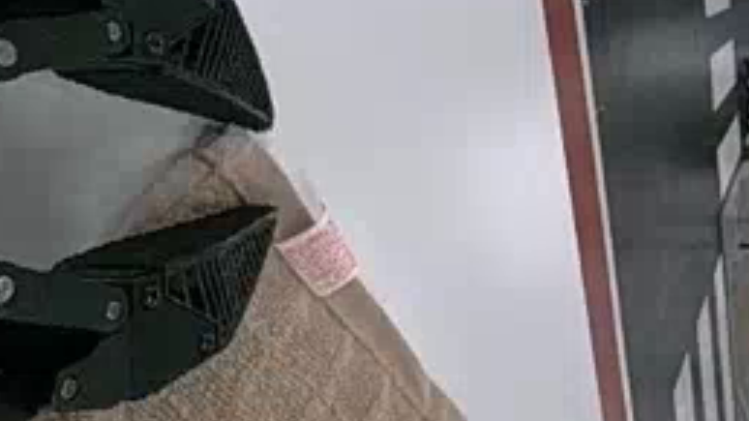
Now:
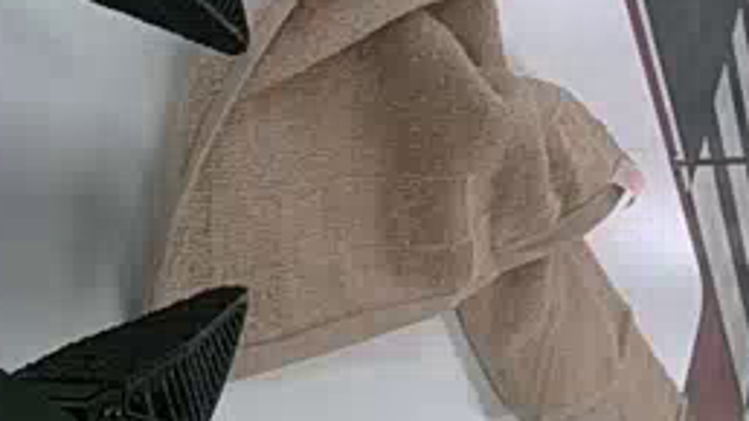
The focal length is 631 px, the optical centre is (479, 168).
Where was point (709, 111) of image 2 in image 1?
[668, 402]
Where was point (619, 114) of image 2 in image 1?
out of view
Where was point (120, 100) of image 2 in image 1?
out of view
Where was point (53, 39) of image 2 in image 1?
out of view
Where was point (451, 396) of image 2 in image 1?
out of view
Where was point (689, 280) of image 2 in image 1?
out of view
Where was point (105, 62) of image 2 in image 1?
out of view
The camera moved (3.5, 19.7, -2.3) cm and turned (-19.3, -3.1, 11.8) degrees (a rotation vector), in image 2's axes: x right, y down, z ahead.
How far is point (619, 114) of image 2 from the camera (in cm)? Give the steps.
Match in image 1: out of view, so can't triangulate
Estimated depth ≈ 55.8 cm
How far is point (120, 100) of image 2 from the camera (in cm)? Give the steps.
Match in image 1: out of view, so can't triangulate
Estimated depth ≈ 25.1 cm
